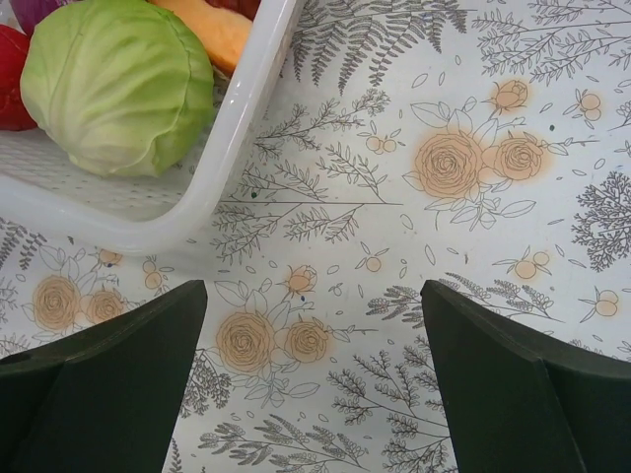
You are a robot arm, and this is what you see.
Suppose a toss meant for the small red tomato at (16, 118) hit the pale green cabbage instead. Did it go wide to the right or left of the target, as seen by the camera?
(a) left
(b) right
(b)
With pixel x growing to the right, is the gripper's x-coordinate smaller or larger than the pale green cabbage's in the camera image?
(a) larger
(b) smaller
(a)
Which direction in the picture, left or right, would the small red tomato at (16, 118) travel if it were pushed directly away from the gripper?
(a) left
(b) right
(a)
